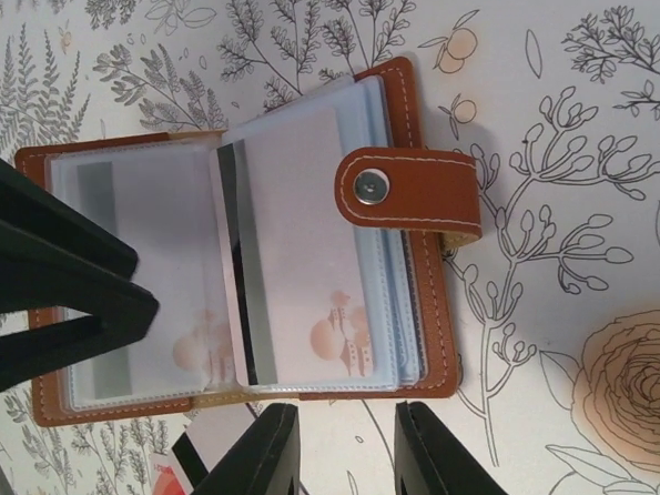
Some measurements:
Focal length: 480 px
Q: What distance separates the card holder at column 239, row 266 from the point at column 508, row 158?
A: 9.5 cm
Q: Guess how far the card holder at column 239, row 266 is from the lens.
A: 16.9 cm
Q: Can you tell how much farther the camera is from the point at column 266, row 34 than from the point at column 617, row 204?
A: 6.9 cm
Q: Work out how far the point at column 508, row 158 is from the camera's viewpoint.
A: 13.1 cm
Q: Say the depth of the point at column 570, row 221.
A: 12.2 cm
